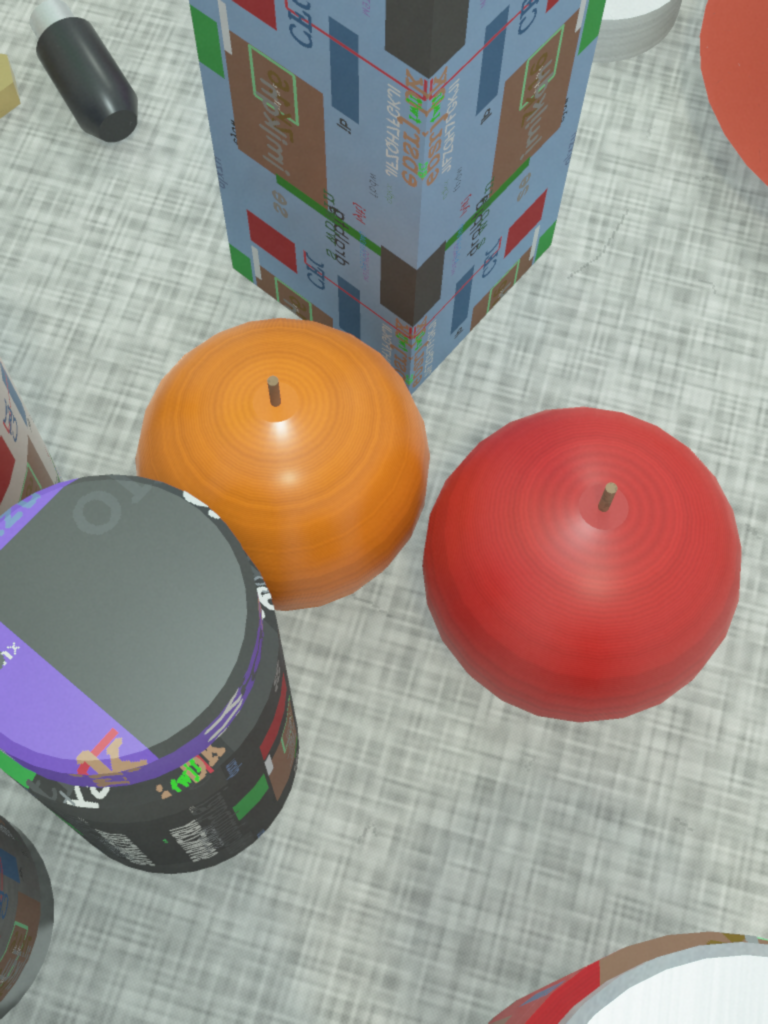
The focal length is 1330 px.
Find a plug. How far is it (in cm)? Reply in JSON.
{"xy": [84, 72], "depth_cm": 39.9}
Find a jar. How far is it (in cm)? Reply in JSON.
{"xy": [142, 673], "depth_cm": 23.1}
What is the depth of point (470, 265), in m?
0.349
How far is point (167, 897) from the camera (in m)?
0.325
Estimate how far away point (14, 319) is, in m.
0.388
